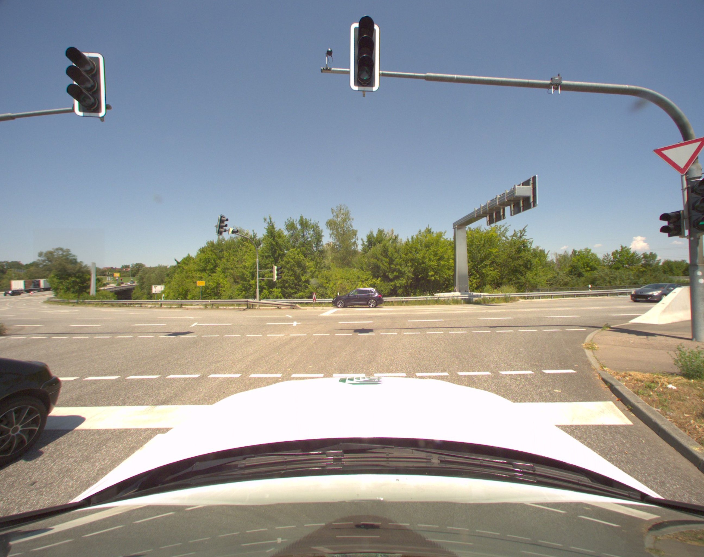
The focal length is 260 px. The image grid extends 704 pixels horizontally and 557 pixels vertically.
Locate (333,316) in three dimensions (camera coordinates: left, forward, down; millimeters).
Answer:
(1195, 13735, 2035)

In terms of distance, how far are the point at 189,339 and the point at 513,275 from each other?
3398cm

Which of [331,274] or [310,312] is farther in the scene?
[331,274]

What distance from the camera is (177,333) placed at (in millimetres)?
9026

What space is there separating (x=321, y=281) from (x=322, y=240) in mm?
8278

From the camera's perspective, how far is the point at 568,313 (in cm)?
1269

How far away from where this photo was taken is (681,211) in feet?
19.7

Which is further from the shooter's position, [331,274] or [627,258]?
[627,258]

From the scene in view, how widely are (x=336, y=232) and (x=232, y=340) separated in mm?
31846

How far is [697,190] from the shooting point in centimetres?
562

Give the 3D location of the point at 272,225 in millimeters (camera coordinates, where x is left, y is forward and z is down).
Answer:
(9915, 31062, -6030)

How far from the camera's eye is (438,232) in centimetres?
2891

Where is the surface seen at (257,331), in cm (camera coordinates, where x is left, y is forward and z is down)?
(340, 899, 184)

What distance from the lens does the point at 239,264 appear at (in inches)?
1443

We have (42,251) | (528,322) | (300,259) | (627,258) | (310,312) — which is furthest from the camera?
(627,258)

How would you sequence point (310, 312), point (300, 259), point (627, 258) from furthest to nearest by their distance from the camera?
1. point (627, 258)
2. point (300, 259)
3. point (310, 312)

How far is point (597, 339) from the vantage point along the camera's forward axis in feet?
20.7

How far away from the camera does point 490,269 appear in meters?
30.1

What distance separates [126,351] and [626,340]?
1173 cm

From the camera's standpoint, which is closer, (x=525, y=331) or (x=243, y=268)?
(x=525, y=331)

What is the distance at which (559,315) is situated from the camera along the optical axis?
37.8ft

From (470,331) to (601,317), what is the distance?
661 centimetres

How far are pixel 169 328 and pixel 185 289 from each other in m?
35.5
